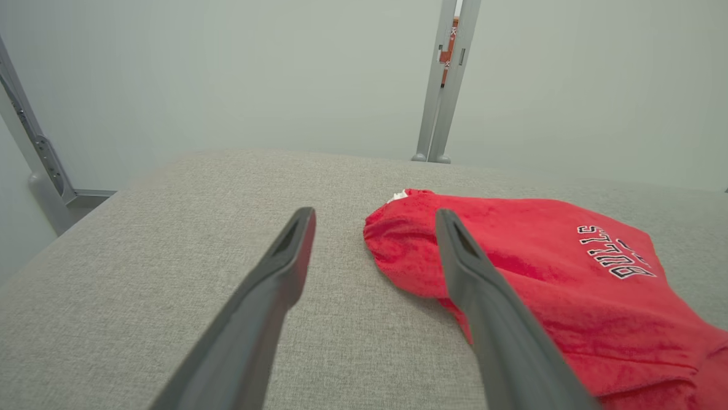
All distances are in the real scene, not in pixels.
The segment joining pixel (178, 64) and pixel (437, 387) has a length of 80.9 cm.
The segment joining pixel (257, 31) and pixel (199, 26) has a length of 12.5 cm.
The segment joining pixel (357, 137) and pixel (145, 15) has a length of 53.4 cm.
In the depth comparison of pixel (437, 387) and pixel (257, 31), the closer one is pixel (437, 387).
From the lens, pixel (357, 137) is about 78.0 cm away.
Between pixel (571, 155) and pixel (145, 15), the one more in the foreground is pixel (145, 15).
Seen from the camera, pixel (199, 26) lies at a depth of 63.6 cm.
